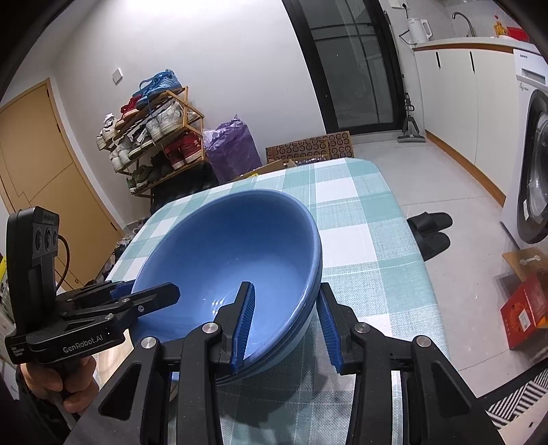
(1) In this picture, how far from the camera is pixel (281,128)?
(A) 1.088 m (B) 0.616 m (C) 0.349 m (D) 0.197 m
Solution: (A) 1.088 m
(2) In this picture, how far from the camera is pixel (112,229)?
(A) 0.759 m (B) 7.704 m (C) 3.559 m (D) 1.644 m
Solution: (D) 1.644 m
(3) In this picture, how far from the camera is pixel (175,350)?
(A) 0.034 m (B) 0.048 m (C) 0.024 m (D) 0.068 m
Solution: (D) 0.068 m
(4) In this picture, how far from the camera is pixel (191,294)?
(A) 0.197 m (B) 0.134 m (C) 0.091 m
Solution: (A) 0.197 m
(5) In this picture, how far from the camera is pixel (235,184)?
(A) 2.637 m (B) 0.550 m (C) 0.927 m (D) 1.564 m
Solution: (B) 0.550 m
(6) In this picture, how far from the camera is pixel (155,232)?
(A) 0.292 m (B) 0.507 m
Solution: (B) 0.507 m
